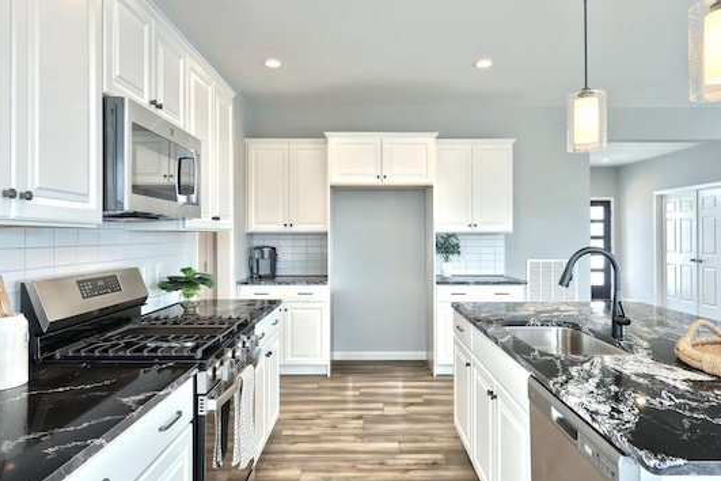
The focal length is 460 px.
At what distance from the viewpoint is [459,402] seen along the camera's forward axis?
9.06 feet

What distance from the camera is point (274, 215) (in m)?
4.54

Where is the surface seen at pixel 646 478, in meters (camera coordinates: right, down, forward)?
(0.60, 0.50, 0.94)

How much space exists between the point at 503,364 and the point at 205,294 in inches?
117

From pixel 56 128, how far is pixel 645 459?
1.87 m

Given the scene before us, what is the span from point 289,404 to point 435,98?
10.4 feet

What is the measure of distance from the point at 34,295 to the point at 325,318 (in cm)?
276

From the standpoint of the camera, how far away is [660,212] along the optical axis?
24.8 ft

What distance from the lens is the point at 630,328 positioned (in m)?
2.09

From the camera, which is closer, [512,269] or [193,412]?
[193,412]

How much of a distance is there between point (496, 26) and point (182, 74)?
6.60 feet

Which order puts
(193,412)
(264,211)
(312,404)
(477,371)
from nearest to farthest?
(193,412)
(477,371)
(312,404)
(264,211)

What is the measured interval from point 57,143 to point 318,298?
2.95m

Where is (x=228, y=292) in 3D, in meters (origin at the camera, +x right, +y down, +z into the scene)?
(-1.17, 0.47, 4.08)

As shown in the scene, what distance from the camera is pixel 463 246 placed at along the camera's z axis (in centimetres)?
485

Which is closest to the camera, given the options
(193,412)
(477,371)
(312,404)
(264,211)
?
(193,412)

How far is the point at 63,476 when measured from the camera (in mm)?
899

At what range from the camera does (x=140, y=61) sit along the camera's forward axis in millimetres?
2143

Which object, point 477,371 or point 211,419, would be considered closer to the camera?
point 211,419

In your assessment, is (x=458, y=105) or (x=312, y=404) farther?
(x=458, y=105)

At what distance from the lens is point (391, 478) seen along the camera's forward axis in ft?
8.23

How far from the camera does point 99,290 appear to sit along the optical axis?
7.06 feet

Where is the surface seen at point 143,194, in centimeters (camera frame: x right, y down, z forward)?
(-92, -19, 194)
